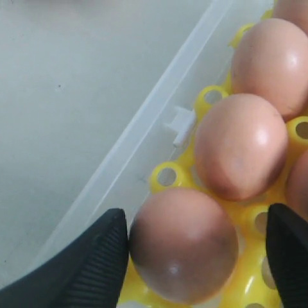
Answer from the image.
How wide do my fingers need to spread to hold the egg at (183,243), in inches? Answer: 1.6 inches
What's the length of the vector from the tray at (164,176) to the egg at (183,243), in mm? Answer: 52 millimetres
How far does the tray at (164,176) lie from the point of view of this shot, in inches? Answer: 6.2 inches
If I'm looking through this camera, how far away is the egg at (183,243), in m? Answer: 0.110 metres
